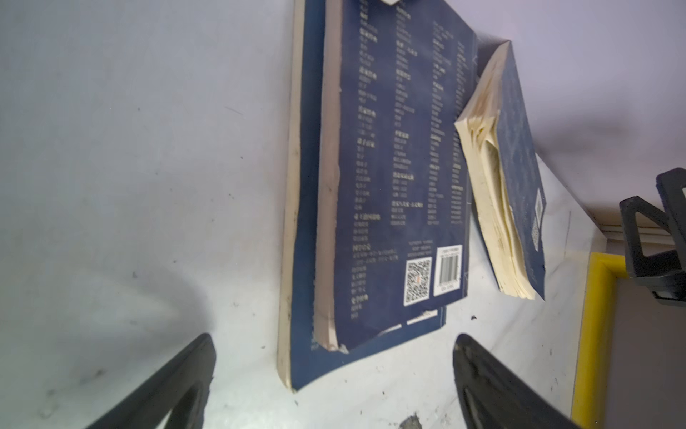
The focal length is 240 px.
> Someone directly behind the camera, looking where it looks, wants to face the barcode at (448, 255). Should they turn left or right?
Right
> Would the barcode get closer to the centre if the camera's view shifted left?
No
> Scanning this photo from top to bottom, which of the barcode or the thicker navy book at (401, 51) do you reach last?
The barcode
